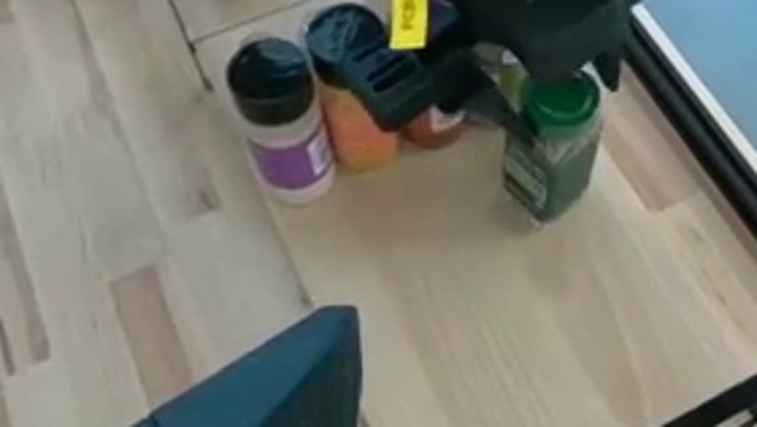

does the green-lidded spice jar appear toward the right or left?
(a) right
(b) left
(a)
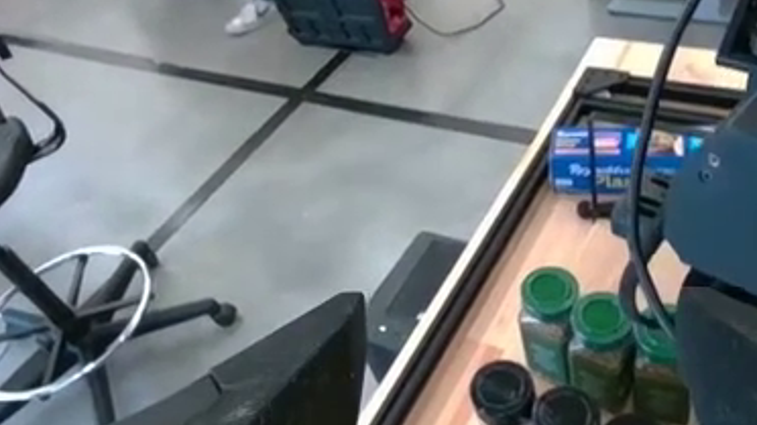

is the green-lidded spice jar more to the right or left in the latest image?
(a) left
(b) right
(b)
